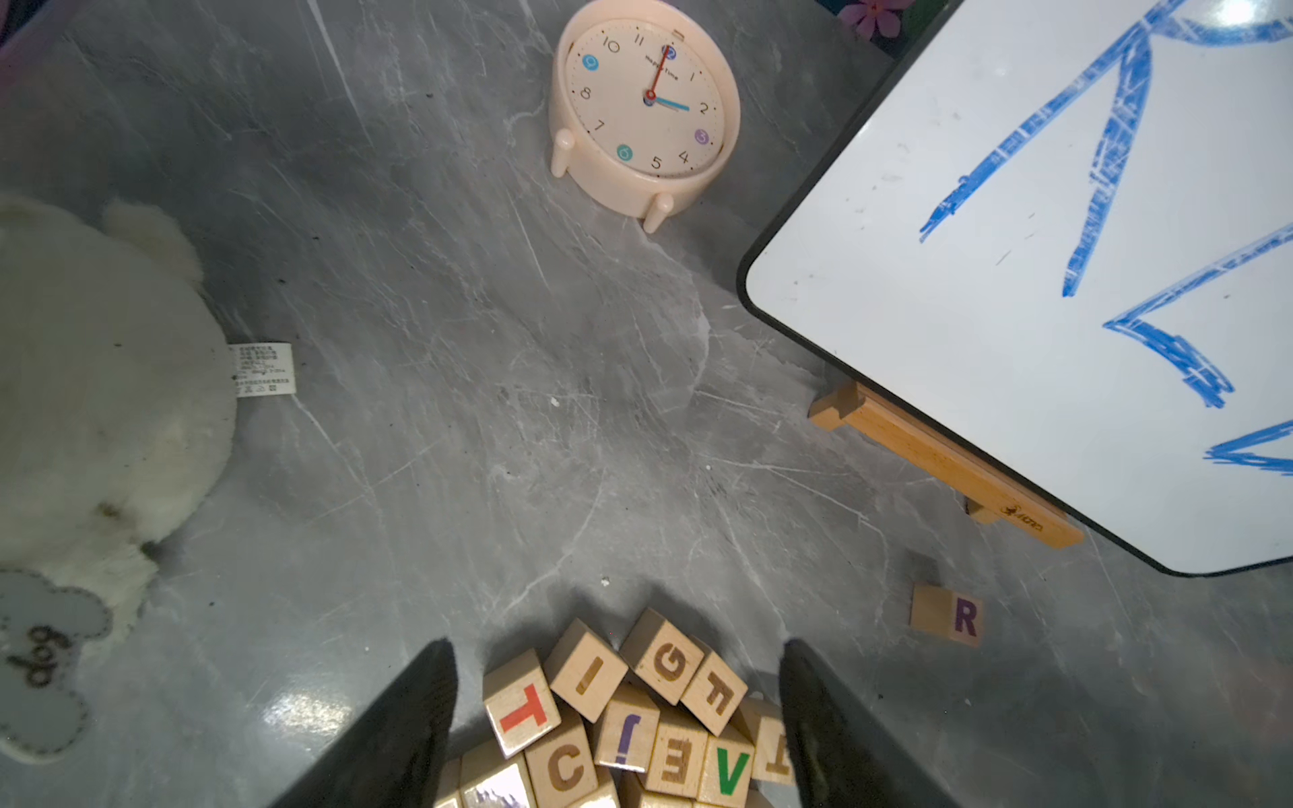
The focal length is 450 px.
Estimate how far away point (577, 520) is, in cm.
26.6
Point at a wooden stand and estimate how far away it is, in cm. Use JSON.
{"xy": [999, 497], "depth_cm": 29.1}
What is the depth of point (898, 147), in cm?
19.1
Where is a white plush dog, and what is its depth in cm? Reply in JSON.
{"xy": [114, 355], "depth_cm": 14.9}
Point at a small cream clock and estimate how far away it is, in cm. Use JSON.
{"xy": [644, 110], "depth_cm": 28.5}
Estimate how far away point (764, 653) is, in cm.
28.7
